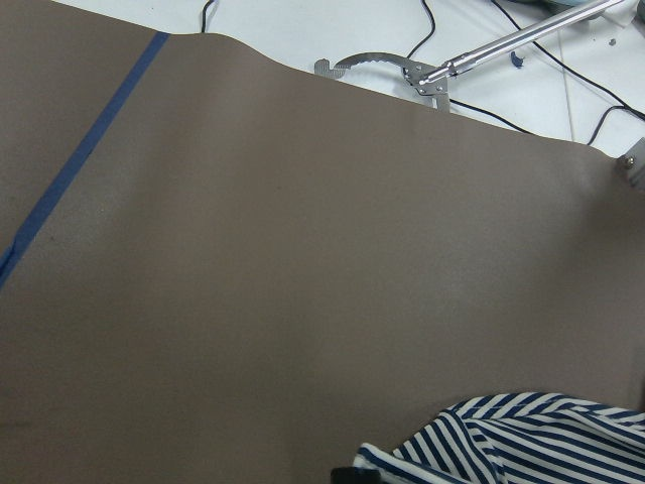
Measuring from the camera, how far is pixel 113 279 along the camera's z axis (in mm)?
247

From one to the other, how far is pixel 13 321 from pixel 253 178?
0.150 m

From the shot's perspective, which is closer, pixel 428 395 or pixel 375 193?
pixel 428 395

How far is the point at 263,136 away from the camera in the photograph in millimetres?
317

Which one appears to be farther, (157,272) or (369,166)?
(369,166)

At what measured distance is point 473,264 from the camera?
292 millimetres

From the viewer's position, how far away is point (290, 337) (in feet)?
0.813

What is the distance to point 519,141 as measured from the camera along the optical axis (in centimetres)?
35.8

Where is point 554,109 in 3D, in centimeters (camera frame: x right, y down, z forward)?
(27.9, -16.3, 56.3)

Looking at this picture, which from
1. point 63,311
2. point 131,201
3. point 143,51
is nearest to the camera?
point 63,311

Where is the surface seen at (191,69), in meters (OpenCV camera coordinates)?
(-0.095, -0.127, 0.339)

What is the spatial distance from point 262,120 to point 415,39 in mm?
356

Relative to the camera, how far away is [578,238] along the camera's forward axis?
1.043 feet

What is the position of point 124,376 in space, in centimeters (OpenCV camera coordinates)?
(-9.5, 6.3, 22.3)

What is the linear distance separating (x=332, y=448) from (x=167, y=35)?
1.019 ft

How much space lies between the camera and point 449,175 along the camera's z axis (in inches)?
12.90

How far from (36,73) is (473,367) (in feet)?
1.095

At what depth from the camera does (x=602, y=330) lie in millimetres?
283

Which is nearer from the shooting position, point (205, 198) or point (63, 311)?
point (63, 311)

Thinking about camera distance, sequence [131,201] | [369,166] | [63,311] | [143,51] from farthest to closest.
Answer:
[143,51], [369,166], [131,201], [63,311]

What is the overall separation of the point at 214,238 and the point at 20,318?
4.05 inches

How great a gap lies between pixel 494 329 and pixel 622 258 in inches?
4.66

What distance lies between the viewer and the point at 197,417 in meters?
0.219
